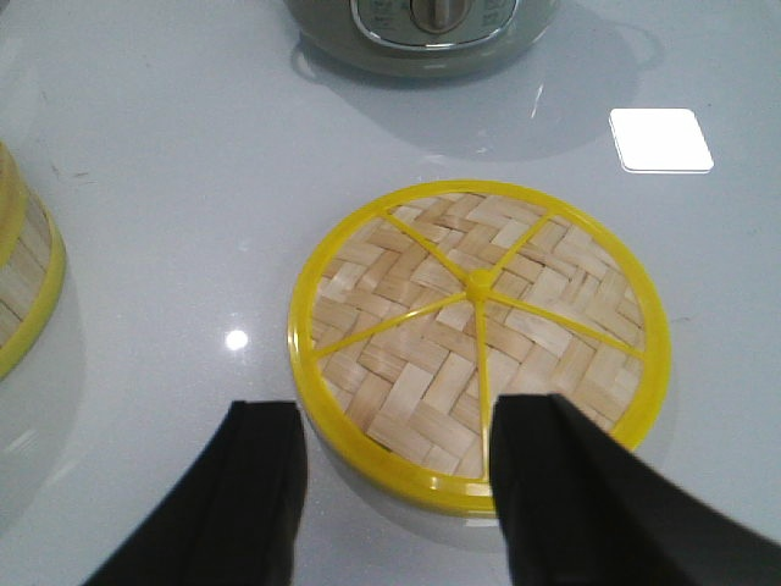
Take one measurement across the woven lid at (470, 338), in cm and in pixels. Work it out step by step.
Actual size ~ 21.6 cm
Edge pixels: (309, 414), (636, 262)
Size in pixels = sqrt((636 - 309)**2 + (414 - 262)**2) = 361 px
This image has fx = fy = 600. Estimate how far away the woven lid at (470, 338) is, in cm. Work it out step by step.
Depth = focal length * actual size / size in pixels = 600 * 21.6 / 361 = 35.9 cm
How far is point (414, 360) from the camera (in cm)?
31.4
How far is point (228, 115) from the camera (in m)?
0.487
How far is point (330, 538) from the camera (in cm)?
29.6
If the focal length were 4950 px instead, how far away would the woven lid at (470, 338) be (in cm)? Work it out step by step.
Depth = focal length * actual size / size in pixels = 4950 * 21.6 / 361 = 296.2 cm
